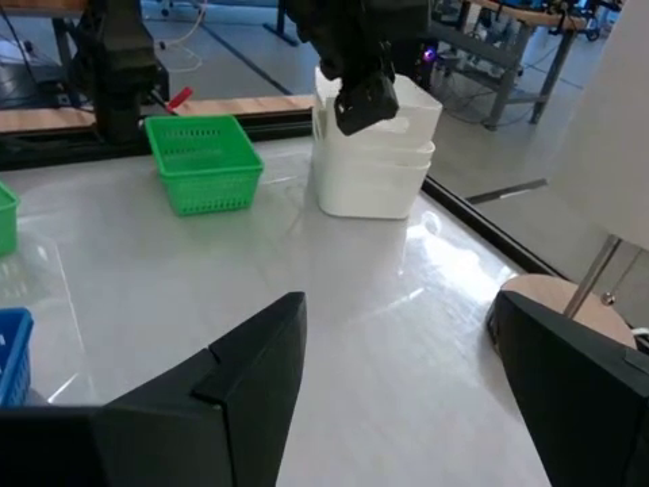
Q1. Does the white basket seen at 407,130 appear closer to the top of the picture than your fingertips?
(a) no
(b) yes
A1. (b)

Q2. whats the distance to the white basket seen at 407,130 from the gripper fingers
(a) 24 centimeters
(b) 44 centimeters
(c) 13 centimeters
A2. (b)

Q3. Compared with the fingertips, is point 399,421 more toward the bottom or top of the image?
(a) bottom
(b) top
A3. (a)

